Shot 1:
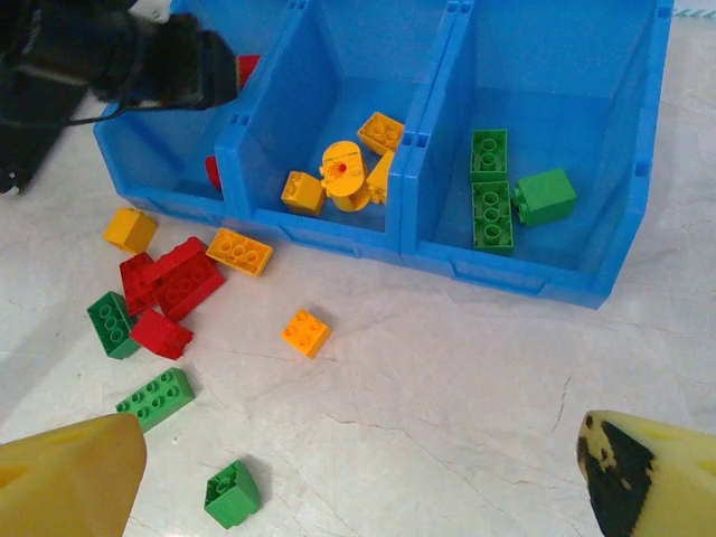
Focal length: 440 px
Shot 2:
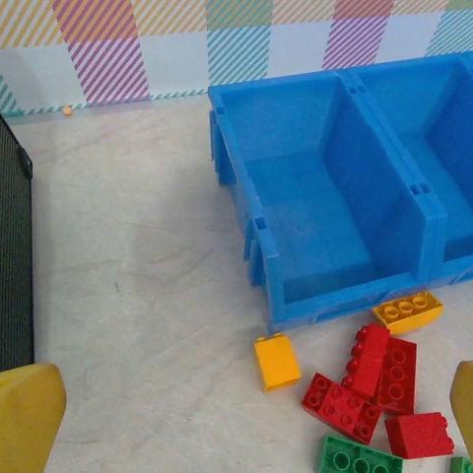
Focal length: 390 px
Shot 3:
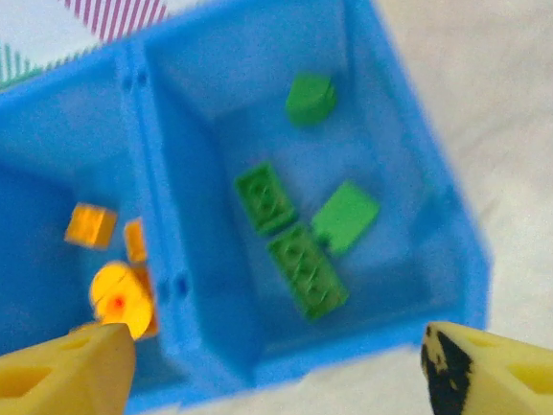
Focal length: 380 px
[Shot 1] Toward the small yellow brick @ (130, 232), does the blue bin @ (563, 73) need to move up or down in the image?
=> down
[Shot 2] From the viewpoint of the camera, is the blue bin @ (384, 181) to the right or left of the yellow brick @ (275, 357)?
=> right
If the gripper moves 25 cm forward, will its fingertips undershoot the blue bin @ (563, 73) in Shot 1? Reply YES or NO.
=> YES
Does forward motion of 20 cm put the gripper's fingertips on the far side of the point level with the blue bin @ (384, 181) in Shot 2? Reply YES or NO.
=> NO
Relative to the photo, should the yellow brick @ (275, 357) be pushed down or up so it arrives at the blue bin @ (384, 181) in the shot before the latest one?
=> up
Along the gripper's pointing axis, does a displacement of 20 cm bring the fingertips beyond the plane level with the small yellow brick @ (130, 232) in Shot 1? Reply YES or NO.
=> NO
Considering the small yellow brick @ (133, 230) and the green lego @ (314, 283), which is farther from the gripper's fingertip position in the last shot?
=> small yellow brick
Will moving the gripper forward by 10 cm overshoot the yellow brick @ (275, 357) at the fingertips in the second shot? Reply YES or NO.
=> NO
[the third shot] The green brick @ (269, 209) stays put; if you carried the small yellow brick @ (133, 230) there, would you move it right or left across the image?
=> right
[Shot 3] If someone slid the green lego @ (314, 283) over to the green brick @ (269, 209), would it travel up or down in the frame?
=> up
